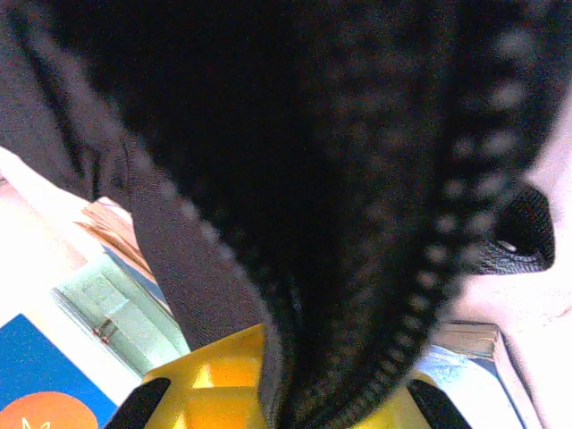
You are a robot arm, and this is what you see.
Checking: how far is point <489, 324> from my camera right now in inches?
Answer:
Roughly 6.0 inches from the viewpoint.
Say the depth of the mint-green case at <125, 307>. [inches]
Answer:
It's roughly 18.5 inches from the lens.
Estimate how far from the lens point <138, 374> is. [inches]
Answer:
17.9 inches.
